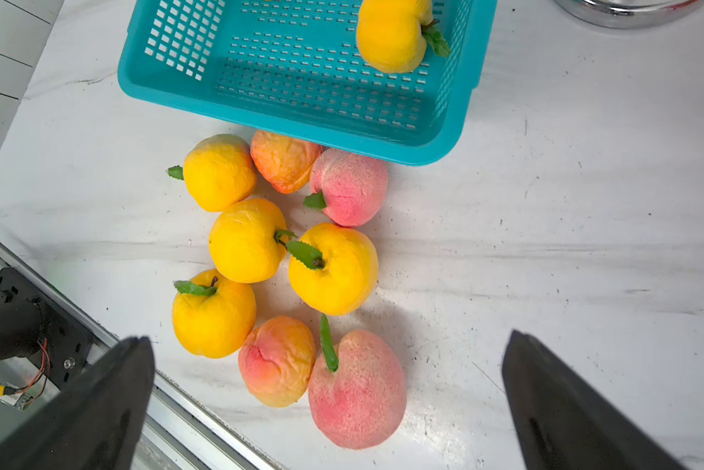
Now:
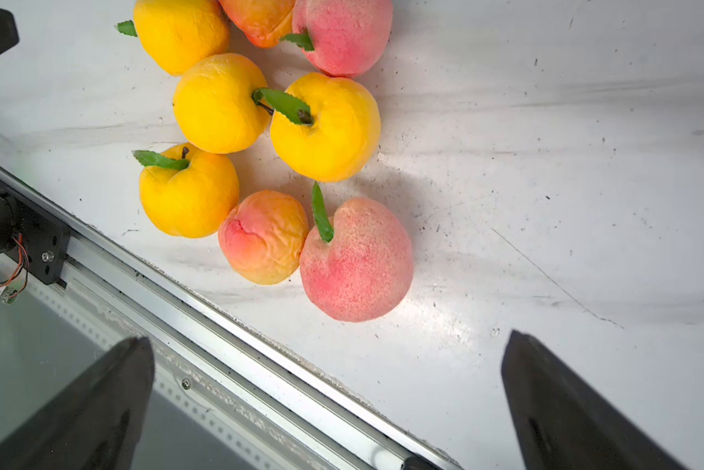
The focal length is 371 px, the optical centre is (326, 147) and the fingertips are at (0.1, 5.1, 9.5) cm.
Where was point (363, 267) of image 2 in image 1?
[364, 399]
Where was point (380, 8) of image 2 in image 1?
[378, 179]
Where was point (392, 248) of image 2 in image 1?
[388, 381]
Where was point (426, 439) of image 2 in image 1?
out of view
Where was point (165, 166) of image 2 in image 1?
[198, 293]
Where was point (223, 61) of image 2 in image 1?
[253, 209]
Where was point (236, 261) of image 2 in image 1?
[253, 385]
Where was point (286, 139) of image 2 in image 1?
[301, 276]
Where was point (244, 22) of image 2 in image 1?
[272, 177]
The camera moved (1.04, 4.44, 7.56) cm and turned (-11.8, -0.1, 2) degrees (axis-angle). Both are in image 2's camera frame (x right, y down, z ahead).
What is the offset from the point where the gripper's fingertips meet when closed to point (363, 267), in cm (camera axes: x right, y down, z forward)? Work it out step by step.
Same point in image 1: (364, 399)
Lens distortion: small, but non-square pixels can throw off triangulation
Depth by eye ≈ 23.1 cm
Right of the camera ≈ 2.4 cm
Down from the camera ≈ 7.0 cm
Offset = (right, down, depth) - fingertips = (2.4, 7.0, 23.1) - (0.1, 5.1, 9.5) = (2.3, 1.9, 13.6) cm
Between the fingers? no
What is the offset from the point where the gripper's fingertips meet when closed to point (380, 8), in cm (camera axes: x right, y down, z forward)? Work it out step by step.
Same point in image 1: (378, 179)
Lens distortion: small, but non-square pixels can throw off triangulation
Depth by eye ≈ 25.1 cm
Right of the camera ≈ 3.7 cm
Down from the camera ≈ -8.8 cm
Offset = (right, down, depth) - fingertips = (3.7, -8.8, 25.1) - (0.1, 5.1, 9.5) = (3.6, -13.9, 15.6) cm
Between the fingers? no
